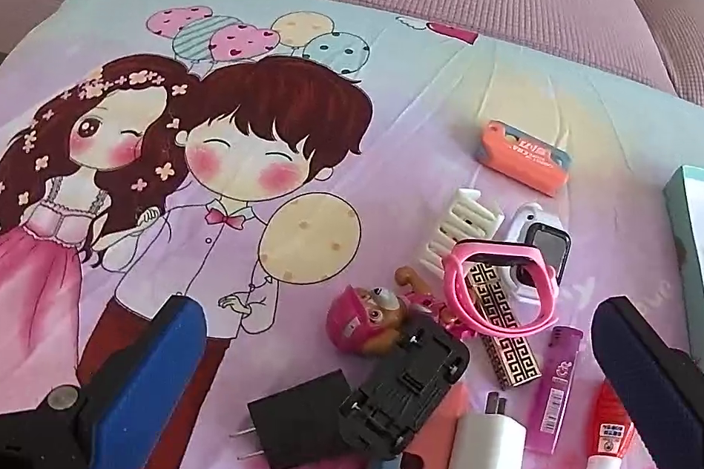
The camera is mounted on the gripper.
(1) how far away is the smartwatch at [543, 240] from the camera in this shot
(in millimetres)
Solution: The depth is 247 millimetres.
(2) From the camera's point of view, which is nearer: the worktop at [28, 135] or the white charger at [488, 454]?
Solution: The white charger is closest.
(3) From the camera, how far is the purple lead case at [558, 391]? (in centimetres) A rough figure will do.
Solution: I'd estimate 22 centimetres.
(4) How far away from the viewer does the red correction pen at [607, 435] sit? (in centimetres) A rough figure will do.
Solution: The camera is 20 centimetres from the red correction pen at [607, 435].
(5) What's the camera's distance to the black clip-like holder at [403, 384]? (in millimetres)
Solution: 189 millimetres, roughly.
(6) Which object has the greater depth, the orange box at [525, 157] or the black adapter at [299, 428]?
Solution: My answer is the orange box.
